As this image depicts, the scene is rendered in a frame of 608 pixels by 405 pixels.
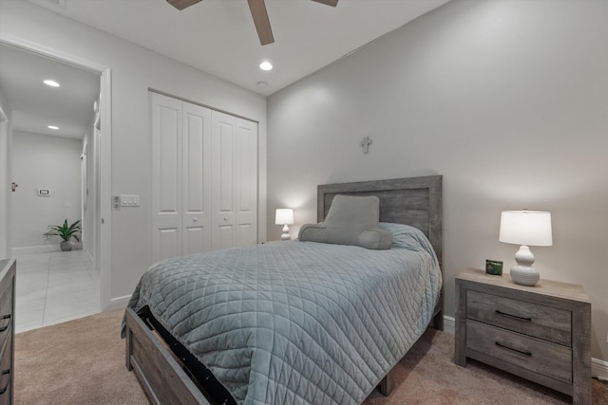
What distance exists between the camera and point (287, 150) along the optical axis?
358 centimetres

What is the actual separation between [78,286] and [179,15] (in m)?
3.34

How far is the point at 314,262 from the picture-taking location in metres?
1.47

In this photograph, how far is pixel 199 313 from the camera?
965 mm

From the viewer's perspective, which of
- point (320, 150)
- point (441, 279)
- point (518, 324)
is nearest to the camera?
point (518, 324)

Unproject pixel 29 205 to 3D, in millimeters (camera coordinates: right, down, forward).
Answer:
(-5881, 61, 5355)

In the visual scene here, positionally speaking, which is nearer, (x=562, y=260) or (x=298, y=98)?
(x=562, y=260)

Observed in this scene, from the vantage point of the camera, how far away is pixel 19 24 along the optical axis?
203 cm

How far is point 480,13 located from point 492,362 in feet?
8.32

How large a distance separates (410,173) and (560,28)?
1.32 m

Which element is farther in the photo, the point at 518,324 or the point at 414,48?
the point at 414,48

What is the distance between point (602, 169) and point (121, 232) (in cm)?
385

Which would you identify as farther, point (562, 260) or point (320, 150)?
point (320, 150)

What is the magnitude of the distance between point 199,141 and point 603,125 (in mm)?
3580

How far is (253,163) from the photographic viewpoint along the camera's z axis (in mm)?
3785

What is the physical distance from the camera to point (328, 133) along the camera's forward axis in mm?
3066

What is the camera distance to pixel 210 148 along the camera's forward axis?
328 centimetres

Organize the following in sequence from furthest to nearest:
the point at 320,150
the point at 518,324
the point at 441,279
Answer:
the point at 320,150
the point at 441,279
the point at 518,324

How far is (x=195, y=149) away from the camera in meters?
3.14

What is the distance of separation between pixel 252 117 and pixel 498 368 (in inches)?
147

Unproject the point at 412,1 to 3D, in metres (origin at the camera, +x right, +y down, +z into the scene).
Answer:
(0.92, -1.70, 2.11)

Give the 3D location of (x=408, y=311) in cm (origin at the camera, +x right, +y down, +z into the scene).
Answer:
(62, 65, 150)

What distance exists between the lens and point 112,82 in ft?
8.14
